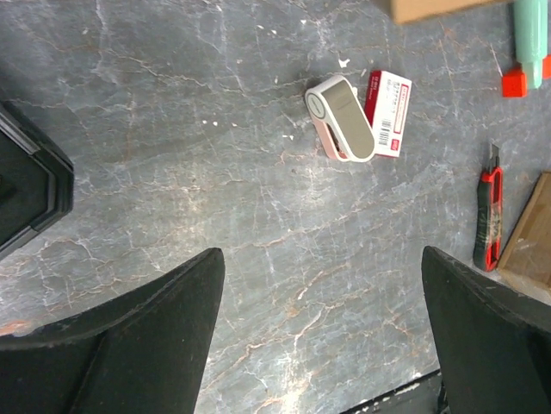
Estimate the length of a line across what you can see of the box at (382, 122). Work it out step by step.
Real span ≈ 6.8 cm
Edge pixels: (378, 153), (391, 73)
Span in pixels = √((391 − 378)² + (153 − 73)²) = 81 px
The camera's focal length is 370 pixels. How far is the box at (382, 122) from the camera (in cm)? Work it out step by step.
Distance = focal length × real span ÷ span in pixels = 370 × 6.8 ÷ 81 = 31.1 cm
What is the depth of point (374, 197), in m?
0.356
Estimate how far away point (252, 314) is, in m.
0.305
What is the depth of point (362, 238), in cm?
36.0
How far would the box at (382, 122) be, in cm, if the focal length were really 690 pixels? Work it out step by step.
Distance = focal length × real span ÷ span in pixels = 690 × 6.8 ÷ 81 = 57.9 cm
